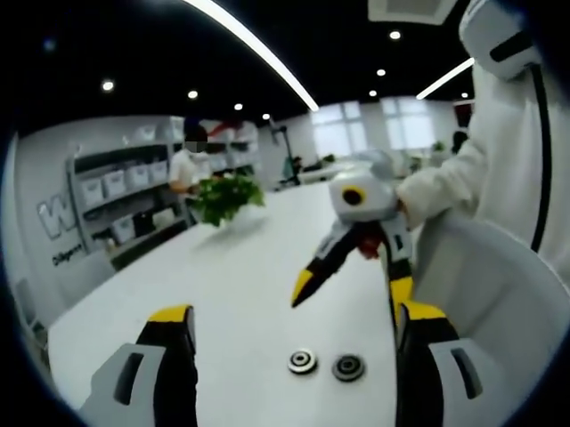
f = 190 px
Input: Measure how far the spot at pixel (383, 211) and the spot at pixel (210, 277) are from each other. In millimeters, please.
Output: 525 millimeters
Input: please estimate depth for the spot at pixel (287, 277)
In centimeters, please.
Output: Somewhere near 46.0 centimeters.
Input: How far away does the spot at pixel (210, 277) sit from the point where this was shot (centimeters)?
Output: Looks like 53.1 centimeters.
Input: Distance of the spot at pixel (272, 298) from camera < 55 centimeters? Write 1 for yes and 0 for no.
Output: 1
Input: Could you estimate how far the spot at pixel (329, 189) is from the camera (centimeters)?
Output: That's 21.5 centimeters.
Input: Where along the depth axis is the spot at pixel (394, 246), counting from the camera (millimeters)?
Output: 179 millimeters.
